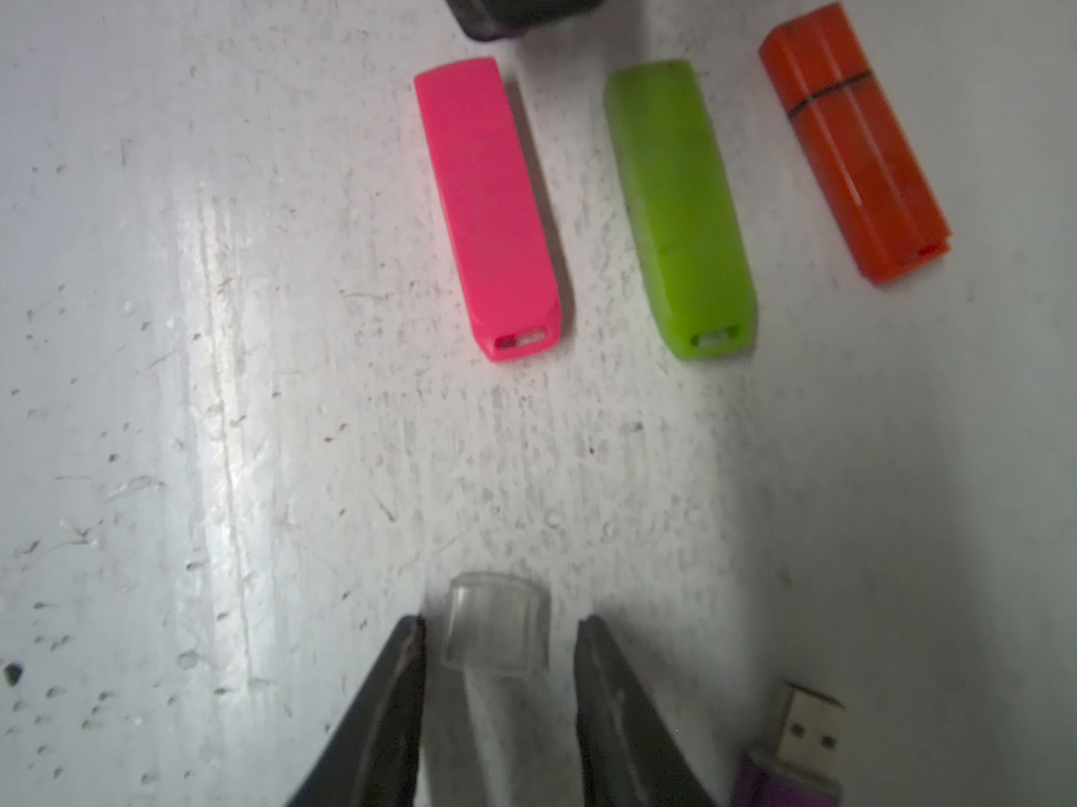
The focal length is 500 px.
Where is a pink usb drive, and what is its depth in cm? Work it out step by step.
Position in the image: (474, 147)
Opposite edges: (453, 64), (526, 355)
Apparent span = √((526 − 453)² + (355 − 64)²) = 300 px
Actual span ≈ 5.7 cm
Depth = focal length × actual span ÷ apparent span = 500 × 5.7 ÷ 300 = 9.5 cm
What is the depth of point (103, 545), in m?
0.098
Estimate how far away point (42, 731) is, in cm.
9.5
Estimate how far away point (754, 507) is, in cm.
10.2
